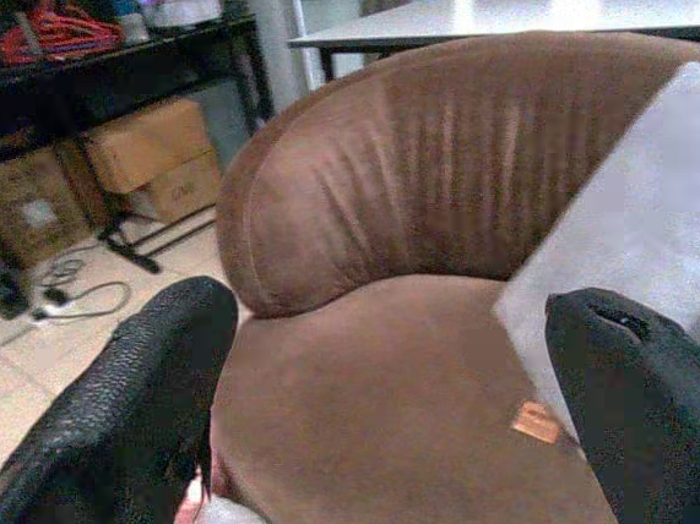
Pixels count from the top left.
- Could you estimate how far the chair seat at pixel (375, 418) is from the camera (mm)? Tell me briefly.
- The z-distance from the camera to the chair seat at pixel (375, 418) is 598 millimetres.
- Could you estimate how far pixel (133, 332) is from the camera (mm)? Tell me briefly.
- The z-distance from the camera to pixel (133, 332) is 72 millimetres.
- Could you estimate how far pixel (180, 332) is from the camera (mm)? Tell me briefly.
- The z-distance from the camera to pixel (180, 332) is 75 millimetres.
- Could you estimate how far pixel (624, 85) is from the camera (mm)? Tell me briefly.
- The z-distance from the camera to pixel (624, 85) is 689 millimetres.
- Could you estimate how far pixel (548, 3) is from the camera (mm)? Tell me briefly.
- The z-distance from the camera to pixel (548, 3) is 1124 millimetres.
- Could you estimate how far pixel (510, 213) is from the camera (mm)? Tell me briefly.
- The z-distance from the camera to pixel (510, 213) is 788 millimetres.
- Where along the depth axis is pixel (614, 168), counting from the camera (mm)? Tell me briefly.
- Pixel (614, 168) lies at roughly 557 millimetres from the camera.
